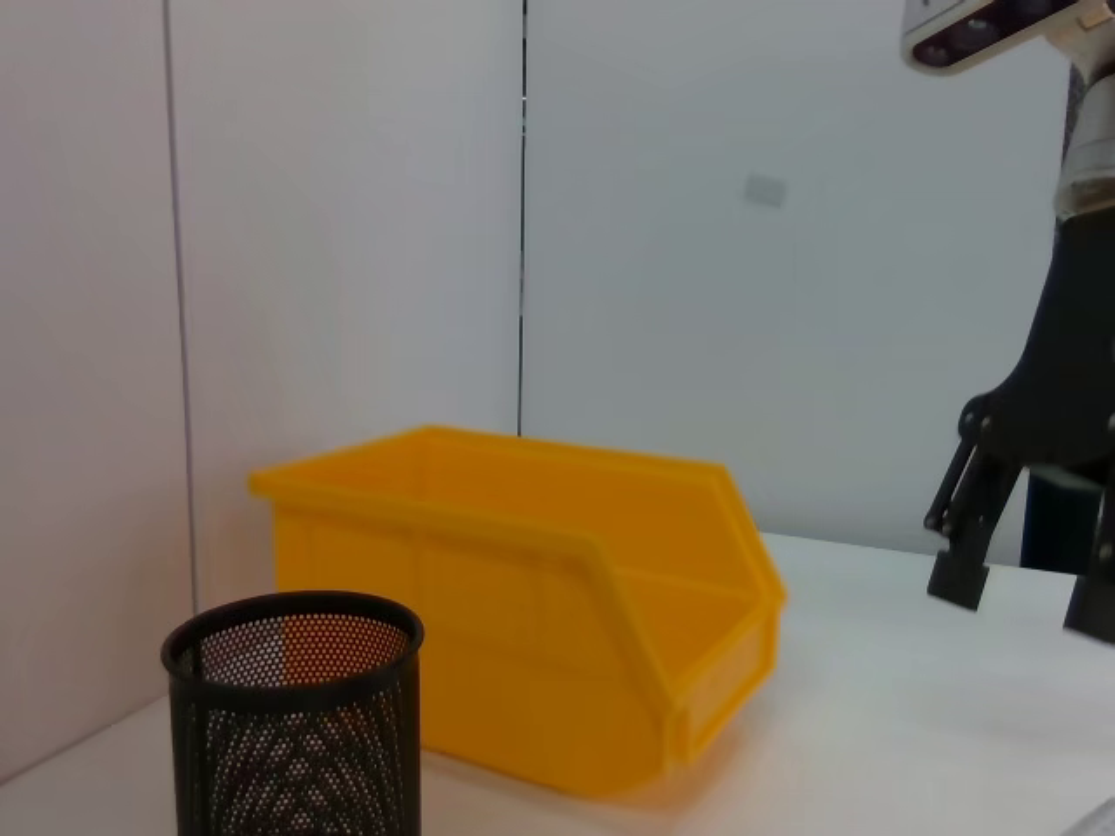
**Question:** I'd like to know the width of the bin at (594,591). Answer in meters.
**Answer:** 0.236 m

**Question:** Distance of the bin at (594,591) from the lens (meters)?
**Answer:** 0.408 m

